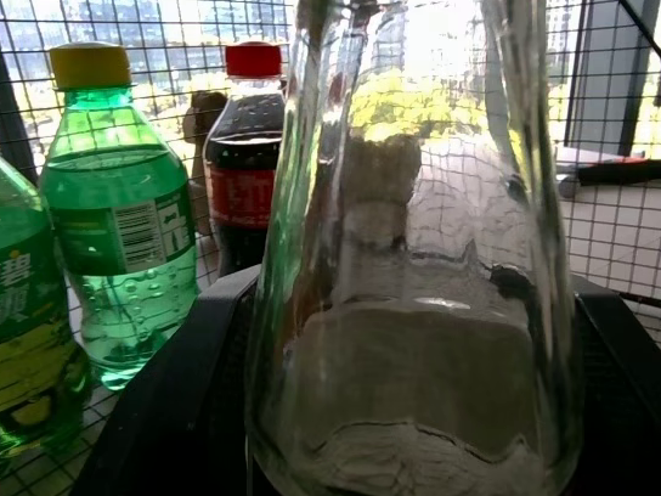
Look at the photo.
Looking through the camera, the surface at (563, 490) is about 6.2 cm away.
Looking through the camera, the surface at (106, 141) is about 20.9 cm away.
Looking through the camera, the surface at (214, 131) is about 25.5 cm away.
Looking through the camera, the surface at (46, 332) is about 19.7 cm away.
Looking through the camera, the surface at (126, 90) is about 21.8 cm away.
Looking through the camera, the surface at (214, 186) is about 25.9 cm away.
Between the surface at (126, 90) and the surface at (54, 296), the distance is 9.5 cm.
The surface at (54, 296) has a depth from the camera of 20.0 cm.
